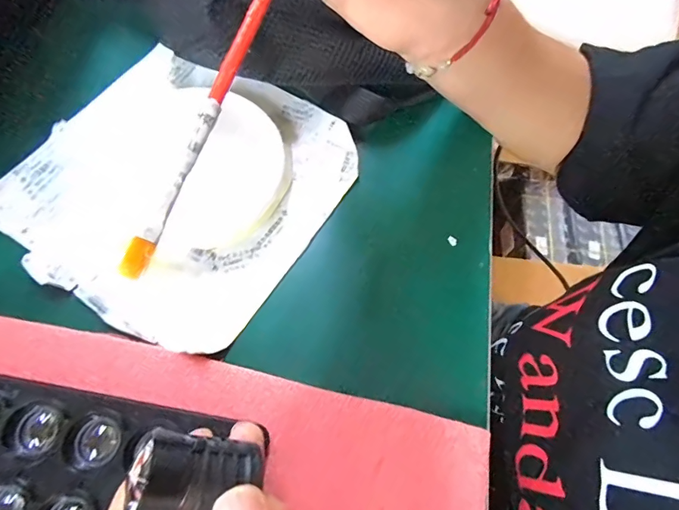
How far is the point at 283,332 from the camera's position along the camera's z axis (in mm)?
253

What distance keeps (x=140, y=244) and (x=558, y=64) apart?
0.273m

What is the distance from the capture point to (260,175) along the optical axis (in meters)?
0.276

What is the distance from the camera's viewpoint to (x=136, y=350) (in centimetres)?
23.0

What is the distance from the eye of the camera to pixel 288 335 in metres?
0.253

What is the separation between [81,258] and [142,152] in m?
0.085

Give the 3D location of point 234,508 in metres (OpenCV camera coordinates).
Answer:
(-0.027, 0.066, 0.105)

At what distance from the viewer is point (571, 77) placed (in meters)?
0.277

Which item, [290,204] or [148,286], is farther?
[290,204]

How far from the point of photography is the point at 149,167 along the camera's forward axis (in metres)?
0.287

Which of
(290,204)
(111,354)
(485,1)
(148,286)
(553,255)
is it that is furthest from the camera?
(553,255)

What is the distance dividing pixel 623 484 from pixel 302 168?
0.842ft

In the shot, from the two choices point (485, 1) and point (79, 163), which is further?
point (79, 163)

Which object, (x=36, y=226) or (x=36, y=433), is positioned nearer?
(x=36, y=433)

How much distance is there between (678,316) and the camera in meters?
0.200

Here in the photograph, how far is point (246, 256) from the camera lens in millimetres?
262

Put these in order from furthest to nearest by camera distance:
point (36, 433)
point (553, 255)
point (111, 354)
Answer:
point (553, 255) > point (111, 354) > point (36, 433)

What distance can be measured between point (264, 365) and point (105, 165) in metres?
0.182

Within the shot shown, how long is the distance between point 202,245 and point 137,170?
0.256ft

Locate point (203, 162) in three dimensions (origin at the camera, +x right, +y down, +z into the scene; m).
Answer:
(-0.096, -0.065, 0.285)

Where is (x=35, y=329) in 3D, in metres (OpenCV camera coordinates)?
(-0.173, 0.042, 0.231)

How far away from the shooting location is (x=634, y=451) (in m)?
0.200

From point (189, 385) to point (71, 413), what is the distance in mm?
54
